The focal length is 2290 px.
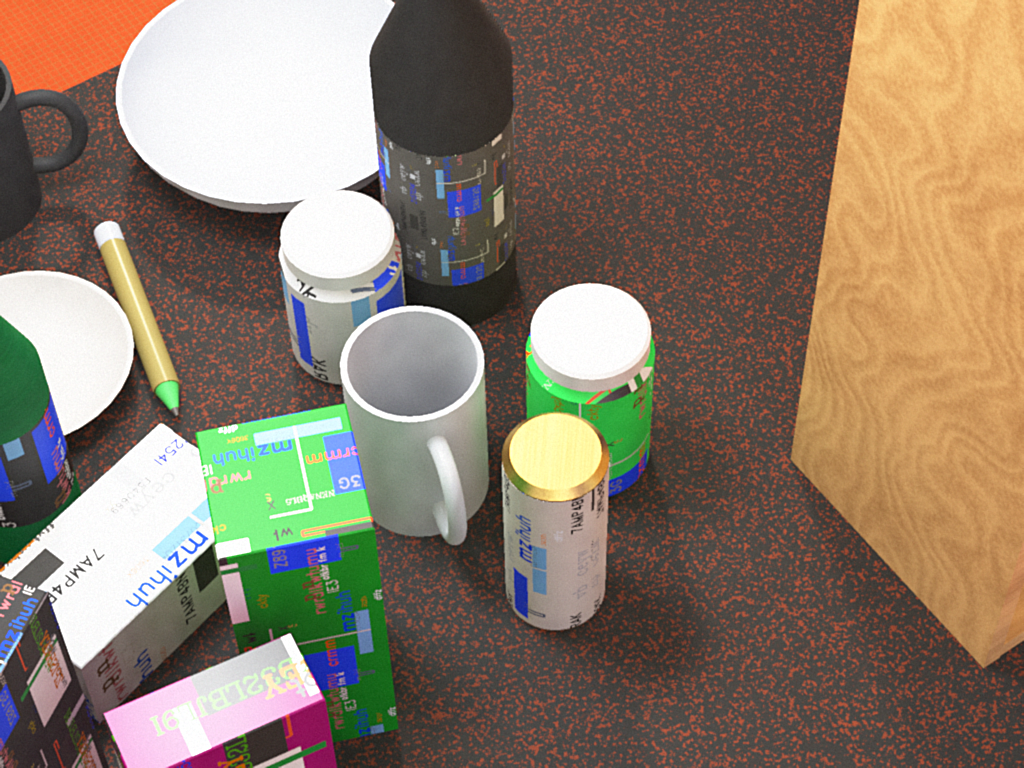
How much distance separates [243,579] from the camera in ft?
3.398

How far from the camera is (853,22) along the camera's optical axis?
147.7cm

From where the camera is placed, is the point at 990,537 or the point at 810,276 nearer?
the point at 990,537

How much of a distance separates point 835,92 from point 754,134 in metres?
0.064

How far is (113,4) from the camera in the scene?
2.414 m

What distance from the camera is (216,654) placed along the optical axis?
121.1 cm

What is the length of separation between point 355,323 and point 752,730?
31.0 cm

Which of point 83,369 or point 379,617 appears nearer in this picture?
point 379,617

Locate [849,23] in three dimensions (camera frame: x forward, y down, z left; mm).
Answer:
(1477, -233, -218)

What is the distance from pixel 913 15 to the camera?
0.961 m

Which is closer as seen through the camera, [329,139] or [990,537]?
[990,537]

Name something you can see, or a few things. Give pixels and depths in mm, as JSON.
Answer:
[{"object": "mug", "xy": [425, 449], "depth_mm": 1185}, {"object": "jar", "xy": [337, 274], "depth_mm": 1231}]

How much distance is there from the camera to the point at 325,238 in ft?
4.086

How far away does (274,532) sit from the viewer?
3.365 feet

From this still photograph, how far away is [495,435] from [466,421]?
0.107 metres

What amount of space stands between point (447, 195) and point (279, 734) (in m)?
0.346

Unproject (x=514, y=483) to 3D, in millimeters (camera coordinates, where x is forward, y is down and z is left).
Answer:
(1116, 49, -1)

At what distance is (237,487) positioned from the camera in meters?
1.040
